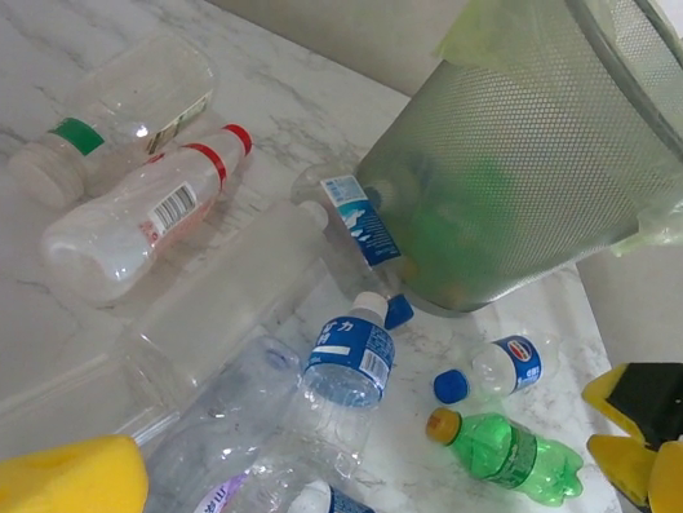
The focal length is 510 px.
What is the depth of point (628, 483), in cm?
38.4
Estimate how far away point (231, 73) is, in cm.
50.1
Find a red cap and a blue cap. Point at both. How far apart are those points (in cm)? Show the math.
Red cap: at (236, 129), depth ≈ 43.3 cm
Blue cap: at (449, 384), depth ≈ 47.6 cm
Offset across the image ≈ 29.3 cm
Depth offset = 47.6 - 43.3 = 4.3 cm
Straight-line distance = √(offset across the image² + depth offset²) = √(29.3² + 4.3²) = 29.6 cm
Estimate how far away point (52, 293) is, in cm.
32.0
